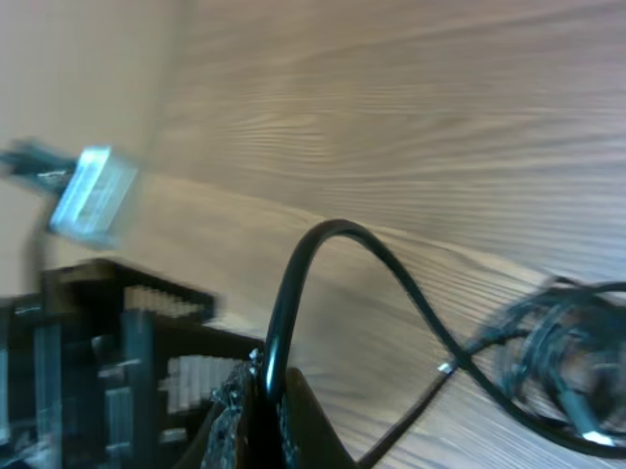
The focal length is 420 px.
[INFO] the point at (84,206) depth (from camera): 16.4 cm
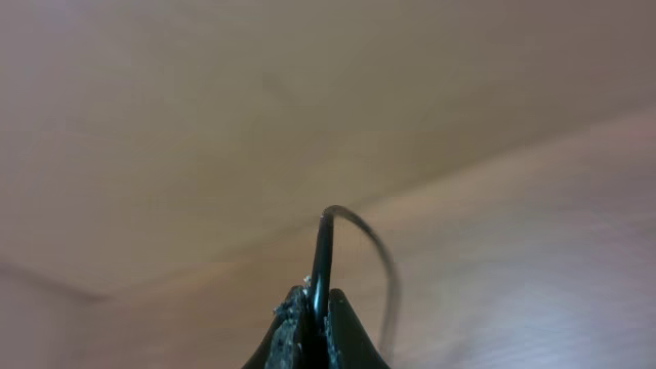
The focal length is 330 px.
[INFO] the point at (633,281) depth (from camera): 36.1 cm
